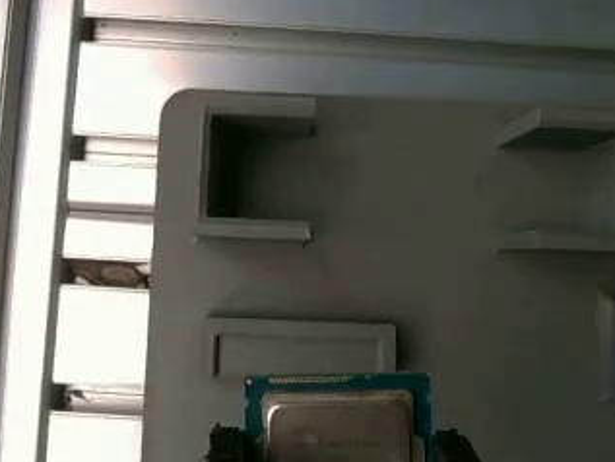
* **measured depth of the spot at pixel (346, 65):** 25.2 cm
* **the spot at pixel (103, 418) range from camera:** 24.5 cm
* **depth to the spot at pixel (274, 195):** 24.1 cm
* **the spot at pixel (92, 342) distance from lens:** 24.6 cm
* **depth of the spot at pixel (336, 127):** 24.3 cm
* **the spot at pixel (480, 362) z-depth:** 24.4 cm
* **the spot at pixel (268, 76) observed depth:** 25.0 cm
